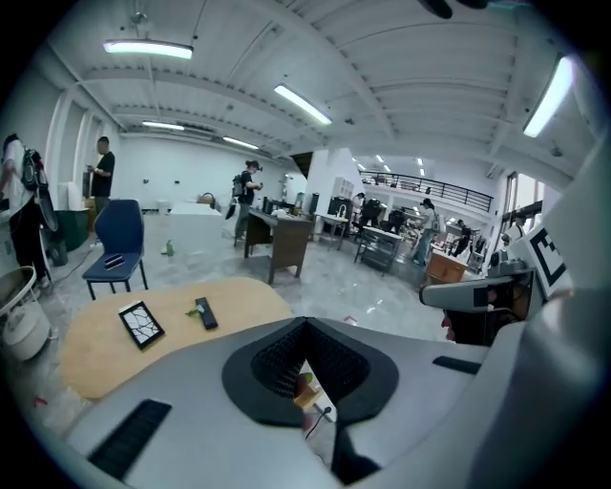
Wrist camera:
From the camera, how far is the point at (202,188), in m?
4.220 m
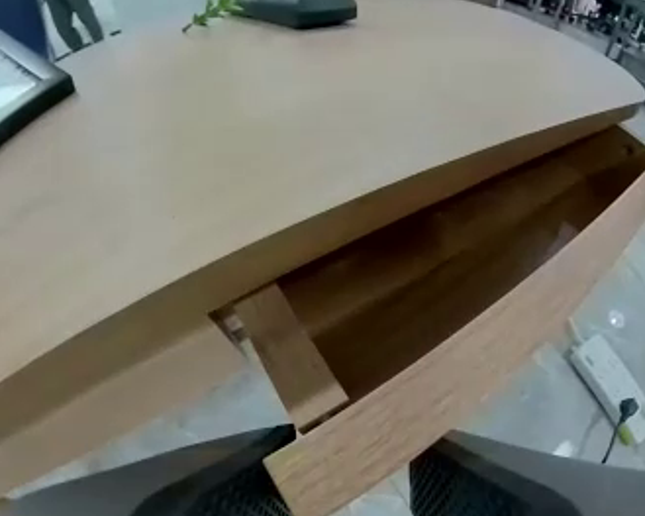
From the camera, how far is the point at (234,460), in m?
0.066 m
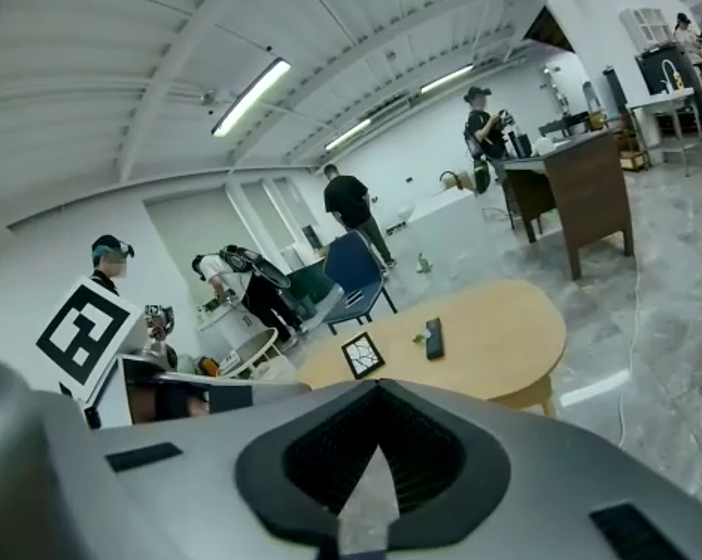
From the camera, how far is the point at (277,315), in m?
2.821 m
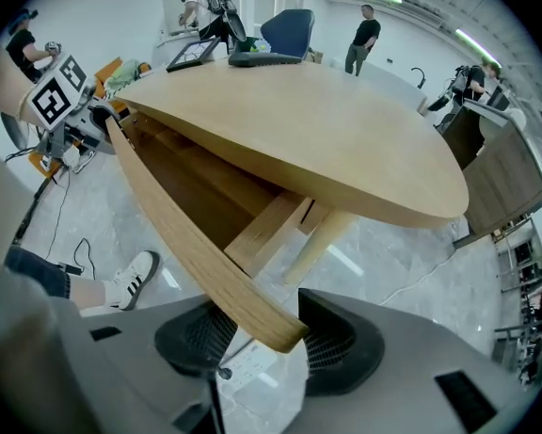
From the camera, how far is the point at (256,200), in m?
0.150 m
